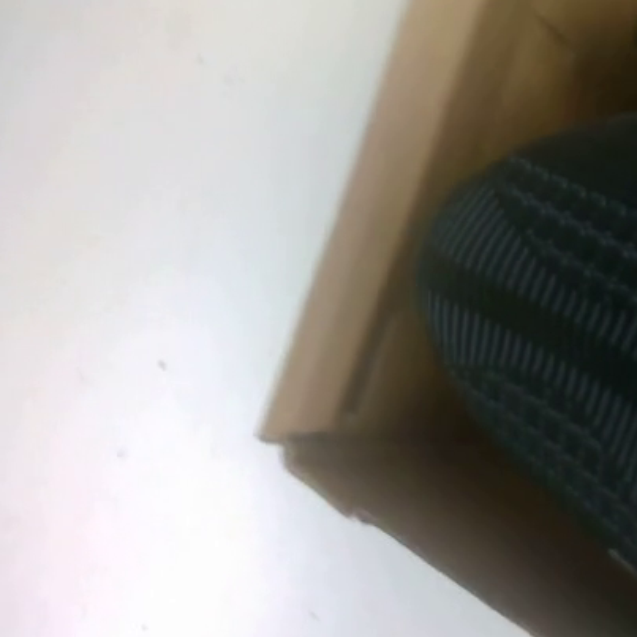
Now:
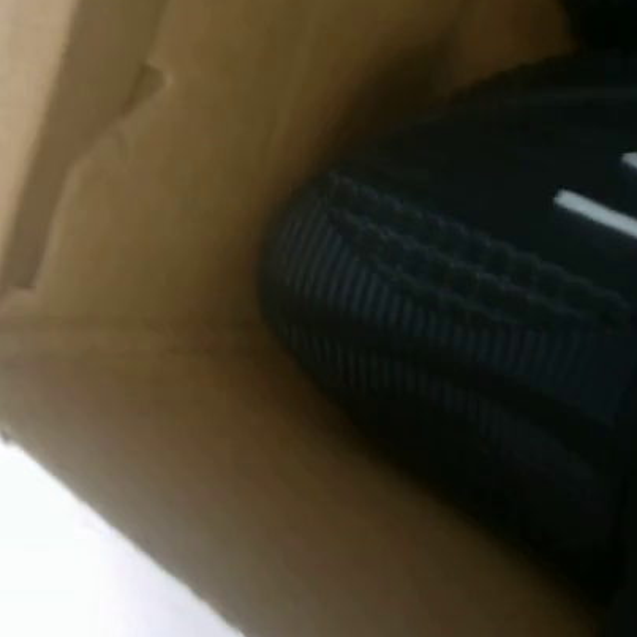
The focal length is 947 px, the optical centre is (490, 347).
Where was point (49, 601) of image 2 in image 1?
out of view
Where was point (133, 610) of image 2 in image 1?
out of view
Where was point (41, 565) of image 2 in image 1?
out of view
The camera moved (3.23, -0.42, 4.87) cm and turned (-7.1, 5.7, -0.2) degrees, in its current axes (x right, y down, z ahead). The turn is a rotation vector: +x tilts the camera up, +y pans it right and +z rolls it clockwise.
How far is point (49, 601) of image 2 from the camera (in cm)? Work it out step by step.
Match in image 1: out of view, so can't triangulate
Estimated depth: about 36.6 cm
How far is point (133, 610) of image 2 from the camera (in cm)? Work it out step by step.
Match in image 1: out of view, so can't triangulate
Estimated depth: about 34.3 cm
